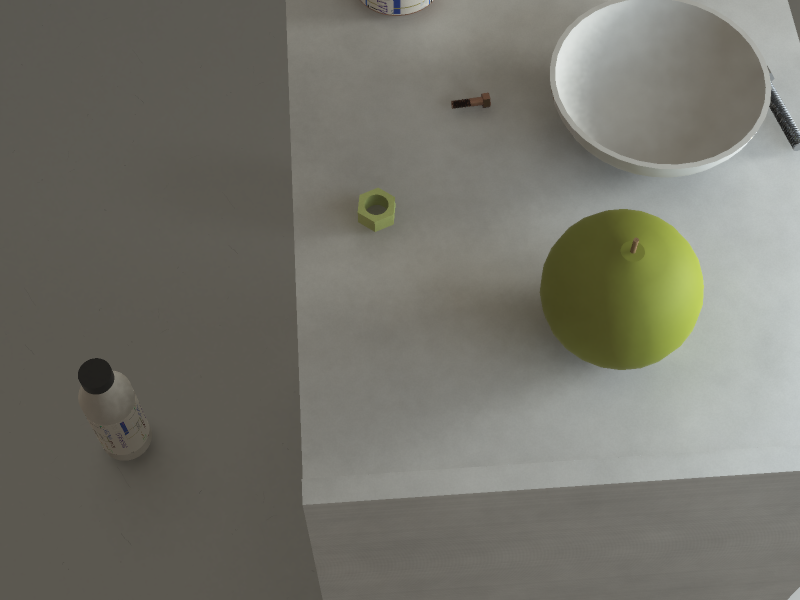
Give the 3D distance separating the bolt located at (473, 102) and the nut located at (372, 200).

Approximately 86 mm

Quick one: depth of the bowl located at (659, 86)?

Approximately 721 mm

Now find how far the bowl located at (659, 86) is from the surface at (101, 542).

Approximately 739 mm

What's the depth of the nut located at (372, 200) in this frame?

Approximately 683 mm

